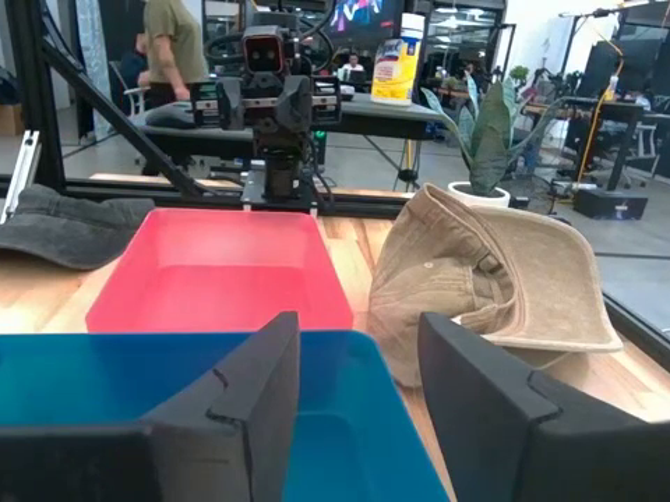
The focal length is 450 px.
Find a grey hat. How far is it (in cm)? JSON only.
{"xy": [70, 230], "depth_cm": 53.2}
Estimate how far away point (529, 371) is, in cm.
7.5
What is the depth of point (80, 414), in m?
0.311
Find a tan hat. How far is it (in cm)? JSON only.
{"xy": [489, 265], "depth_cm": 44.0}
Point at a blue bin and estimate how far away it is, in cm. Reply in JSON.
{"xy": [18, 378], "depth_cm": 29.0}
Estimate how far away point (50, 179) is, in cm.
70.5
